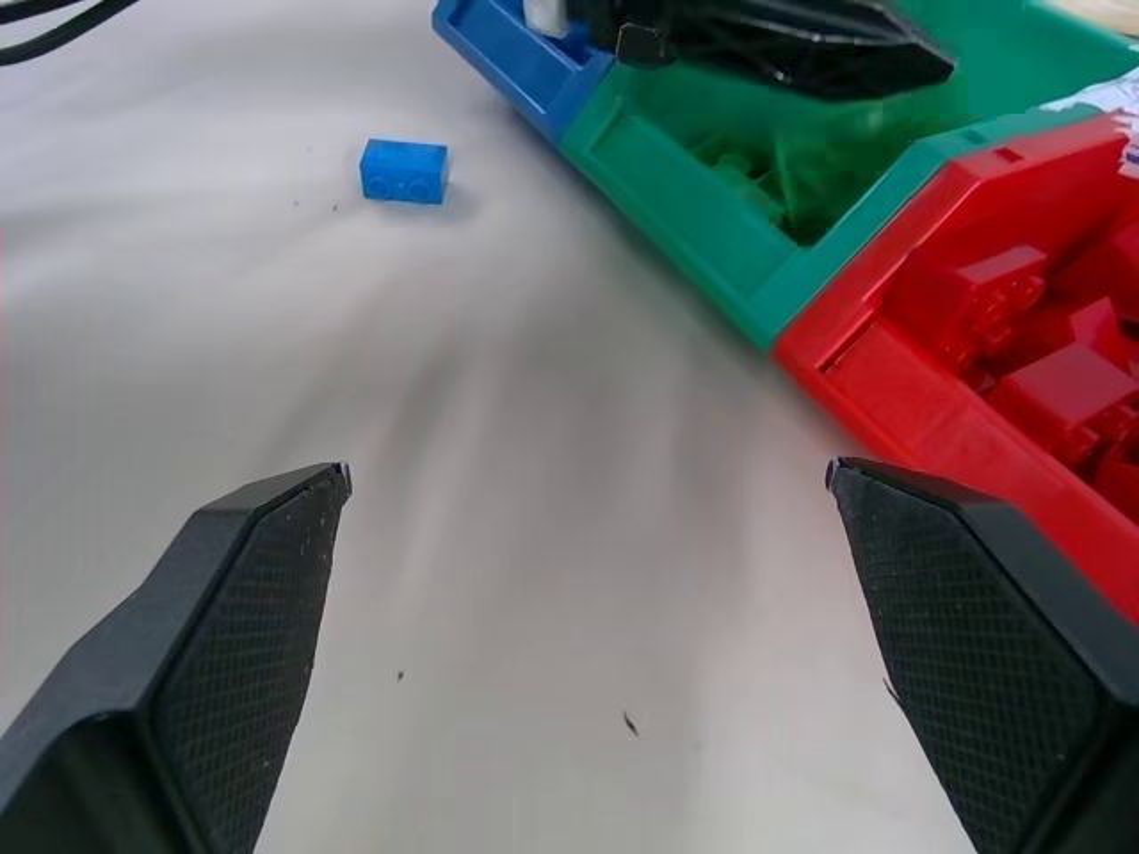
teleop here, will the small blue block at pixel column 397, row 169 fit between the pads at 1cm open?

no

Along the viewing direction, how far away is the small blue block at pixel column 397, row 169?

26.1cm

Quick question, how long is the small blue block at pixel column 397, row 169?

3.3cm

